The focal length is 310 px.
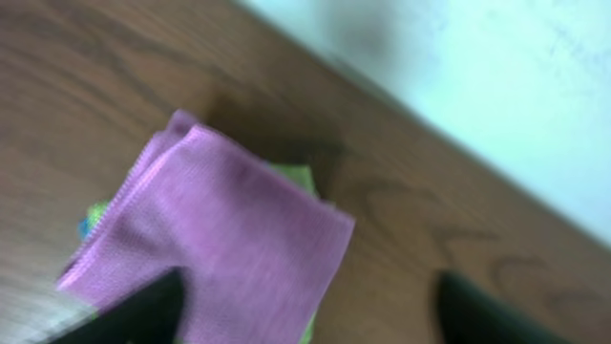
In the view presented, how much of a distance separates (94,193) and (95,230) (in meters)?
0.115

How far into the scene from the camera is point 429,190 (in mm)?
355

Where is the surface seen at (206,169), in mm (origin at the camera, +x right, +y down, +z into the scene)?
(-61, -2, 187)

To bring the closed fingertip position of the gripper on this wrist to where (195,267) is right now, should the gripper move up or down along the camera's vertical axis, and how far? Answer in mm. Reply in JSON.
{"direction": "down", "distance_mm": 22}

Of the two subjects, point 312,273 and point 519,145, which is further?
point 519,145

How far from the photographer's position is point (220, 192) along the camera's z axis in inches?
7.41

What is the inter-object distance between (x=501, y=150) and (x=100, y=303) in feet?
1.335

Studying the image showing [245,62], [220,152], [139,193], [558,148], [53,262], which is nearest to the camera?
[139,193]

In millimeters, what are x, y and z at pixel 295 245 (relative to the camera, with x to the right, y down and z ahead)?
(-8, 47, 204)

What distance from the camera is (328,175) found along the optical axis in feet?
1.043

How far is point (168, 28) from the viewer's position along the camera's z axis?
0.282 m

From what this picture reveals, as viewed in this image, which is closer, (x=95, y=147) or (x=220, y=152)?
(x=220, y=152)

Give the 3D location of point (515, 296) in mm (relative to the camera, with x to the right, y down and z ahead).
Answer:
(258, 154, 382)

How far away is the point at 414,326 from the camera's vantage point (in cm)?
33.4

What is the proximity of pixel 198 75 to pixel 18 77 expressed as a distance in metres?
0.135

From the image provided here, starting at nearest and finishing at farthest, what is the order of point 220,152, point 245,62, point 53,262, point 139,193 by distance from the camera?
point 139,193 → point 220,152 → point 53,262 → point 245,62

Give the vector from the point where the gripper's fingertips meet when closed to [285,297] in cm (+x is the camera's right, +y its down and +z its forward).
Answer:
(-1.3, 4.7, 10.7)

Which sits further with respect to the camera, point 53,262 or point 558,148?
point 558,148

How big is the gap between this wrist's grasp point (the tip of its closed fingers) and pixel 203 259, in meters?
0.110

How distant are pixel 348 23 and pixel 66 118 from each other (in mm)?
258

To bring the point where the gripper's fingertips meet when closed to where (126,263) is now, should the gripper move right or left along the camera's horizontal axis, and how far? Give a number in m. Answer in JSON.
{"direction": "left", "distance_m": 0.093}

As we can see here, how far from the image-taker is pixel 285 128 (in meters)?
0.308

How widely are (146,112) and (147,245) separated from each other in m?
0.146

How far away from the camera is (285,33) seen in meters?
0.317

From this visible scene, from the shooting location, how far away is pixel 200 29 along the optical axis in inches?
11.44

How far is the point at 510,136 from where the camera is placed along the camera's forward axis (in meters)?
0.341

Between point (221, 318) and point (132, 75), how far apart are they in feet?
0.710
